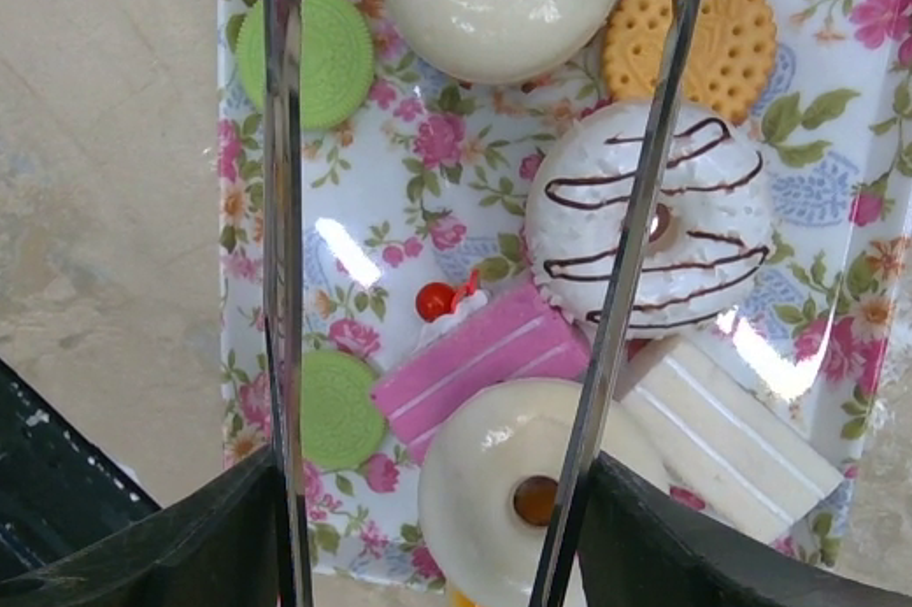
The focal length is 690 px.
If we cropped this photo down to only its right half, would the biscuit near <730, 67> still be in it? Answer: yes
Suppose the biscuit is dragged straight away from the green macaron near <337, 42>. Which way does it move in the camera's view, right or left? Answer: right
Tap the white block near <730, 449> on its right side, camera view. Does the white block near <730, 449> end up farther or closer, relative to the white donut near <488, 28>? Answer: closer
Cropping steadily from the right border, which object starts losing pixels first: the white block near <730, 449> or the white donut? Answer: the white block
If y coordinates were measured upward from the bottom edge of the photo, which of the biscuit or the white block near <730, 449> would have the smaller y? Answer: the white block
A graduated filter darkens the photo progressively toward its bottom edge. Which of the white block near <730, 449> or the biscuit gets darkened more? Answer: the white block
